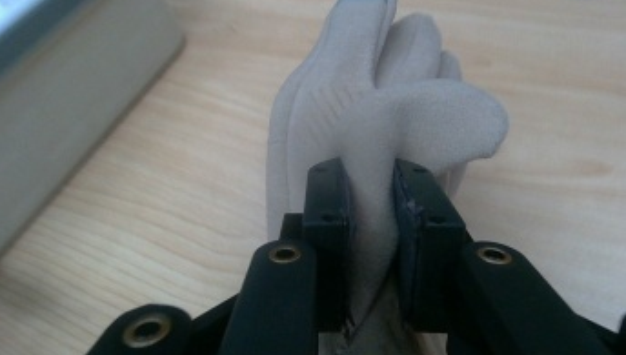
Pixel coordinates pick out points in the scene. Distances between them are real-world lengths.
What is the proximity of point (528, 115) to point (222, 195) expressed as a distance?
17.6 cm

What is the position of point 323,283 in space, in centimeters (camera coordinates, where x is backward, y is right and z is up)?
(-7.8, 0.2, -2.1)

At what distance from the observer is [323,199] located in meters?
0.085

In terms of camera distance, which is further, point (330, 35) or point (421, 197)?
point (330, 35)

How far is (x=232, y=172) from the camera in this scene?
23.5 cm

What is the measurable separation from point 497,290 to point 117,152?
0.850ft

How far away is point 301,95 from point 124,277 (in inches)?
5.45

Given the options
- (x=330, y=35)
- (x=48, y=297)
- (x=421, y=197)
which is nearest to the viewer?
(x=421, y=197)

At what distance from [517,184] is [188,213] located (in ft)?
0.576

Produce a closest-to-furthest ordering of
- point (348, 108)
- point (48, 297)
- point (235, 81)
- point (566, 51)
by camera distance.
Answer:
point (348, 108) → point (48, 297) → point (566, 51) → point (235, 81)

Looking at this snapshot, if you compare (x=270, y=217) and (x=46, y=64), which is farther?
(x=46, y=64)

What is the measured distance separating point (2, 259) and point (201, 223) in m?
0.121

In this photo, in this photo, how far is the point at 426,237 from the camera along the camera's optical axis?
2.93 inches

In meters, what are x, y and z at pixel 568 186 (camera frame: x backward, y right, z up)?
(-0.187, 0.124, -0.004)

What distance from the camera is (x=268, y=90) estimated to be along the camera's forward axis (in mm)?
268

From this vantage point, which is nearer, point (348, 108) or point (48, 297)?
point (348, 108)

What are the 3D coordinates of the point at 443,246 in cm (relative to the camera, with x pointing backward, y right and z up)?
(-7.5, 2.5, -1.3)

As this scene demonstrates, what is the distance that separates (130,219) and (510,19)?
27.3 centimetres

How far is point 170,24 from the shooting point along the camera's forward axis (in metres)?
0.291

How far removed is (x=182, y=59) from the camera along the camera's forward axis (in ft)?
1.004

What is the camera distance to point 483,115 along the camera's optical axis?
11.5 cm

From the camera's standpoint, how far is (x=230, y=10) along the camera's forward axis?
0.331 m

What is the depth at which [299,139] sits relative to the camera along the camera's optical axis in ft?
0.488
